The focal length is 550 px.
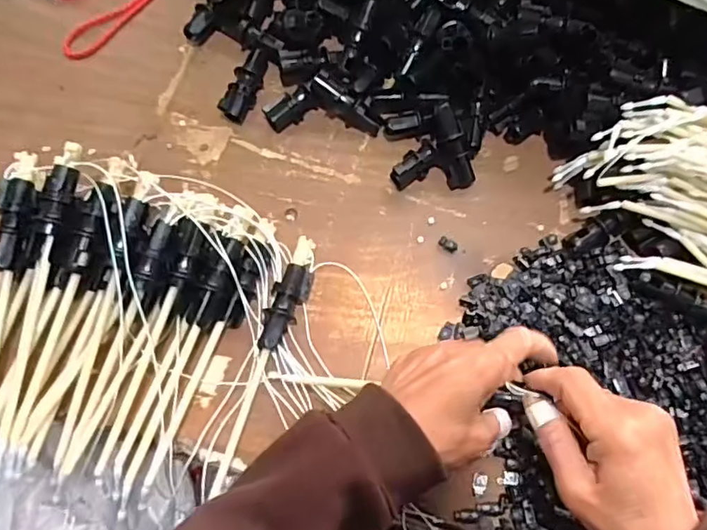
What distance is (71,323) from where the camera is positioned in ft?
1.352

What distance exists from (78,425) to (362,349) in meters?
0.197

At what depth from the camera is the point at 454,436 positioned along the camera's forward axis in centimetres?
28.8

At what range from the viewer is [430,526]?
367mm

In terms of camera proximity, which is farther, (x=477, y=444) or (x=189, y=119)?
(x=189, y=119)

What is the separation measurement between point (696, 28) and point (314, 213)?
33.8cm

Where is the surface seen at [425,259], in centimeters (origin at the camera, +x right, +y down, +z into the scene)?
(5.9, -0.5, 43.9)

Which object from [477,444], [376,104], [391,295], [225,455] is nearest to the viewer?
[477,444]

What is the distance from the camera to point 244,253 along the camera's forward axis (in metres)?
0.424

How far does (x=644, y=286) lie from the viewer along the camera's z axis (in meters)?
0.400

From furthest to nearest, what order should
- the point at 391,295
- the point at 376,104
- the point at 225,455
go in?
the point at 376,104, the point at 391,295, the point at 225,455

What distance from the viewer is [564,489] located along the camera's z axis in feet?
0.934

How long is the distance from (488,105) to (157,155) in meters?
0.282

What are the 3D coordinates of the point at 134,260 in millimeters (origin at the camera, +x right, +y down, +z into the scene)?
(-146, -3, 395)

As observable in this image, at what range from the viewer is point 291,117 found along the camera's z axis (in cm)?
47.9

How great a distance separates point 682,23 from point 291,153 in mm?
335

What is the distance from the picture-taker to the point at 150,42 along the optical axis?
52.1 cm

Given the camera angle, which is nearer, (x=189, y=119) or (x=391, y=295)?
(x=391, y=295)

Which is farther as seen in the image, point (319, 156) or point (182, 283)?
point (319, 156)

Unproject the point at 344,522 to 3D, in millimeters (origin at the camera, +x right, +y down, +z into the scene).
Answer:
(-3, 122, 265)

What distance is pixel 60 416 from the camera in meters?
0.401

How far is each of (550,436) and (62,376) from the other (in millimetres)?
325

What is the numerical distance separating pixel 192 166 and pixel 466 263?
9.56 inches
